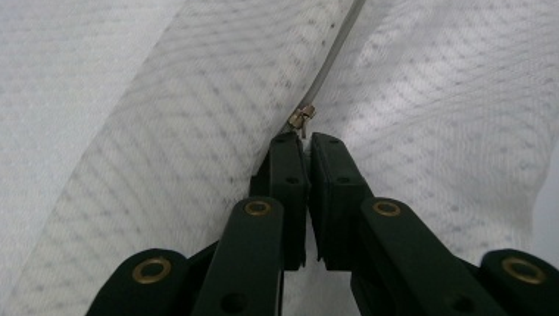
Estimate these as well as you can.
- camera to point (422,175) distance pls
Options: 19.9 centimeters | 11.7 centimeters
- 11.7 centimeters
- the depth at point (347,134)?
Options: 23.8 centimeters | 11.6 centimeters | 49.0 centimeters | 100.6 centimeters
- 11.6 centimeters
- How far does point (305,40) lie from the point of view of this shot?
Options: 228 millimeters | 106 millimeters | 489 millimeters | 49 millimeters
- 106 millimeters
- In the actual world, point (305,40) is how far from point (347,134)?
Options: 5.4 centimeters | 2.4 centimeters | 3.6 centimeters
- 3.6 centimeters
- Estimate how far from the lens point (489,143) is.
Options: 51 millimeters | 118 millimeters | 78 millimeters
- 118 millimeters
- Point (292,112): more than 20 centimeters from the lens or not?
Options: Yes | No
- No
